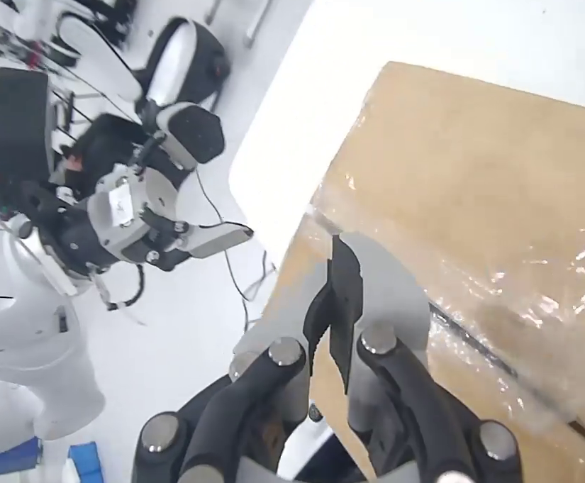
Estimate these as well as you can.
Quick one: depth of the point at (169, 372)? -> 2.184 meters
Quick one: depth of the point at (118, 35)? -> 3.895 meters
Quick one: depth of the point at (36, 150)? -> 0.206 meters
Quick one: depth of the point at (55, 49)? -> 1.899 meters
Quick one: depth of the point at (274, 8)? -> 1.821 meters
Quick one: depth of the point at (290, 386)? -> 0.079 meters
